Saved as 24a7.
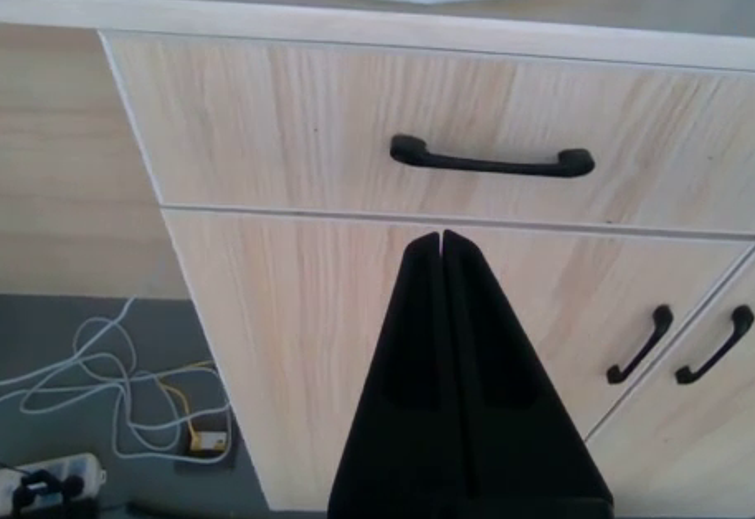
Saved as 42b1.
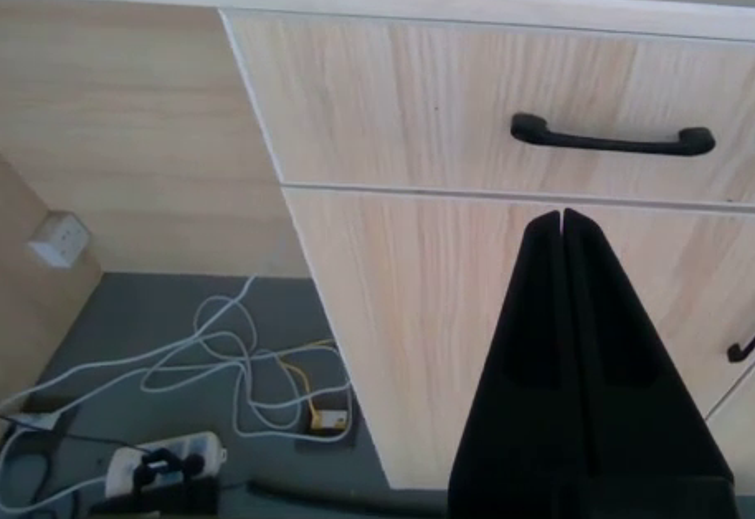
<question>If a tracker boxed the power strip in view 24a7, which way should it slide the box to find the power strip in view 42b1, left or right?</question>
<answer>right</answer>
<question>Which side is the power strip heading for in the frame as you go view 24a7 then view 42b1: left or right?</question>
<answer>right</answer>
